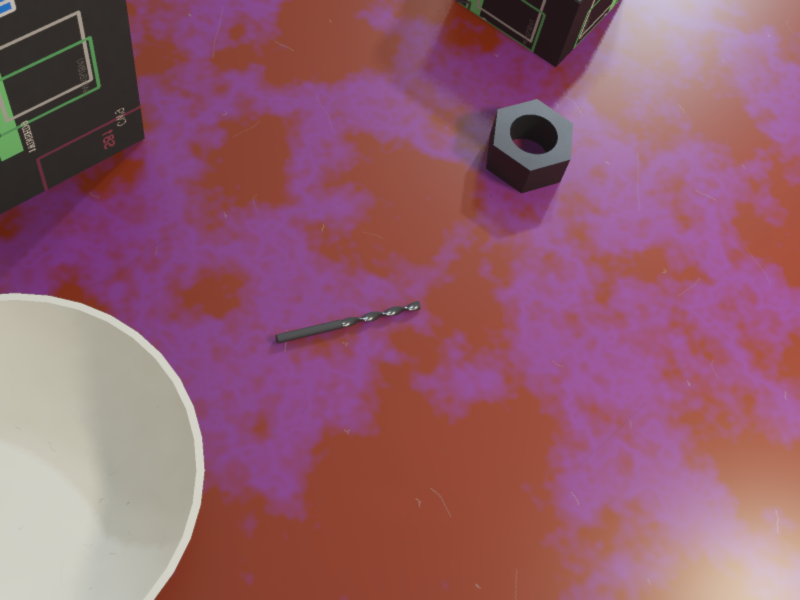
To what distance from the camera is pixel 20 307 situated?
0.450m

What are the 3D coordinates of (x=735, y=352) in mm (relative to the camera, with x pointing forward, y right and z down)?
(519, 159, 25)

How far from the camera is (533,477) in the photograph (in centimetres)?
47.6

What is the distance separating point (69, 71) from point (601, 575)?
0.308 meters

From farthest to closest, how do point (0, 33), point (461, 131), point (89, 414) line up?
point (461, 131) > point (89, 414) > point (0, 33)

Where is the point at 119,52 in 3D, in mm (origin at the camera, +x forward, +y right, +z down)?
(472, -121, -107)

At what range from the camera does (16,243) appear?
49.9 cm

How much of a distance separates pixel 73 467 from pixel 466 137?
25.1 cm

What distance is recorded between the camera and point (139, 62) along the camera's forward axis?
555 mm

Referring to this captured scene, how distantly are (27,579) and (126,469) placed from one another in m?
0.056

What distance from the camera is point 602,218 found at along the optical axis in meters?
0.545

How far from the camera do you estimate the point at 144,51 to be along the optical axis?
0.559m

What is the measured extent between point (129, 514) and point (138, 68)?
0.234m

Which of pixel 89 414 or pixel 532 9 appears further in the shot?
pixel 532 9

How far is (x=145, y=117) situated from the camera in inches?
21.26

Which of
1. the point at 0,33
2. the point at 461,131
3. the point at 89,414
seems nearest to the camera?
the point at 0,33

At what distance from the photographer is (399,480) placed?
18.44 inches

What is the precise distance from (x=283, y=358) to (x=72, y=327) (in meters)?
0.092

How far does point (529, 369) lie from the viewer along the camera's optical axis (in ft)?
1.643

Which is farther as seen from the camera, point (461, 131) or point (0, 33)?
point (461, 131)

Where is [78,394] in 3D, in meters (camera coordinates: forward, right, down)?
(0.460, -0.135, 0.040)

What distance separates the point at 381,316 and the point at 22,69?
7.31 inches

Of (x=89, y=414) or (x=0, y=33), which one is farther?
(x=89, y=414)
